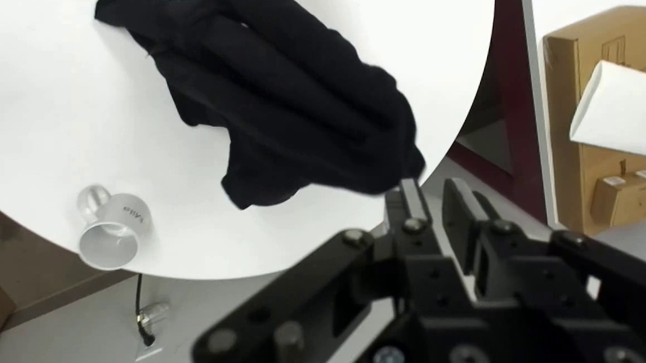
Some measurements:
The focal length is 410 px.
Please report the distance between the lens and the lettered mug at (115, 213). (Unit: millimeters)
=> Around 593 mm.
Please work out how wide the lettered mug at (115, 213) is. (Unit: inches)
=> Around 3.8 in.
